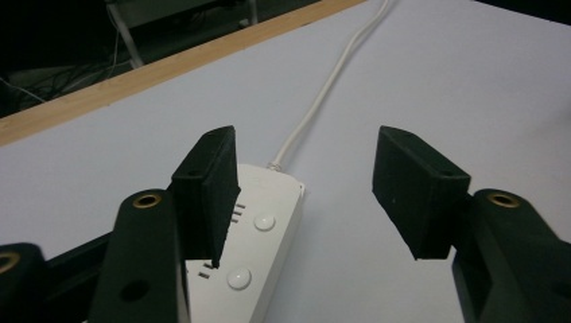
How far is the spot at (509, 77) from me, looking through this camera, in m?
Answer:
Its depth is about 0.361 meters.
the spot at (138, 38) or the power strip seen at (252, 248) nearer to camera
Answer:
The power strip seen at (252, 248) is nearer.
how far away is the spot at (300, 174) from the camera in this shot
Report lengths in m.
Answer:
Depth: 0.278 meters.
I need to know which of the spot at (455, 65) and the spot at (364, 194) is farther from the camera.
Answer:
The spot at (455, 65) lies farther out.
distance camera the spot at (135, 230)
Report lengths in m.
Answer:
The camera is 0.064 meters from the spot at (135, 230).
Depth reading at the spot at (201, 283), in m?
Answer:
Close to 0.183 meters.
